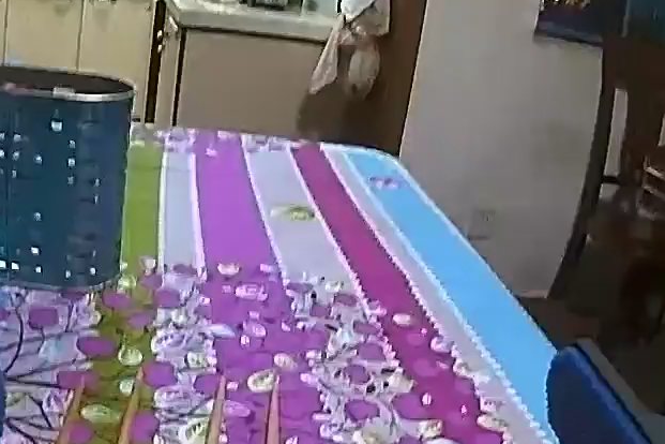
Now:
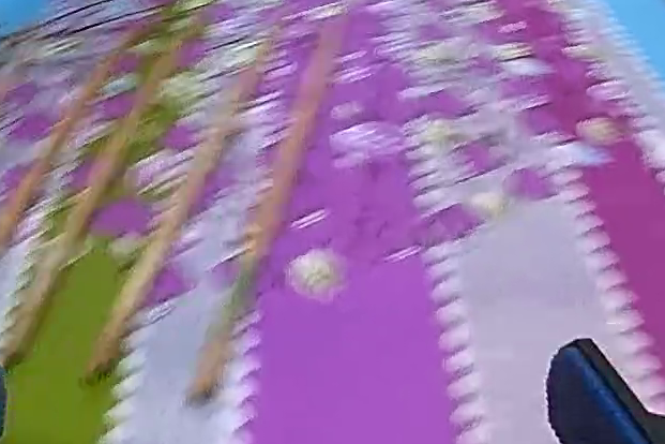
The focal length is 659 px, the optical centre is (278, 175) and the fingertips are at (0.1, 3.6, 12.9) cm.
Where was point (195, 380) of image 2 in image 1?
out of view
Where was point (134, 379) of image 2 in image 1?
out of view
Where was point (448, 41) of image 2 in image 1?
[375, 420]
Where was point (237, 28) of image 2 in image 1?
[180, 398]
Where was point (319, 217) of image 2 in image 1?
out of view
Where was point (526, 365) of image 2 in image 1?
out of view
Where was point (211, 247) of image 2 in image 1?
out of view
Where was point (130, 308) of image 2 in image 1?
out of view
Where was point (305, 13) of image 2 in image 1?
[241, 383]
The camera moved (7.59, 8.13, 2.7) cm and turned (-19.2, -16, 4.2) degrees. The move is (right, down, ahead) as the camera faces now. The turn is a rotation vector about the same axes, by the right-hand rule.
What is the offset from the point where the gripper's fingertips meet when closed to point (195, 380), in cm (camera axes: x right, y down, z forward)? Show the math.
Match in image 1: out of view, so can't triangulate
Depth by eye ≈ 18.2 cm
Right of the camera ≈ -2.4 cm
Down from the camera ≈ 5.9 cm
From the fingertips = (right, down, depth) - fingertips = (-2.4, 5.9, 18.2) - (0.1, 3.6, 12.9) = (-2.5, 2.3, 5.3) cm
Would closing now pinch that exact spot? no
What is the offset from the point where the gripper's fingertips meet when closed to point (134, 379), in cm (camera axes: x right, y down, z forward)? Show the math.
Match in image 1: out of view, so can't triangulate
Depth by eye ≈ 18.3 cm
Right of the camera ≈ -4.2 cm
Down from the camera ≈ 6.0 cm
From the fingertips = (right, down, depth) - fingertips = (-4.2, 6.0, 18.3) - (0.1, 3.6, 12.9) = (-4.3, 2.4, 5.4) cm
Would closing now pinch that exact spot? no
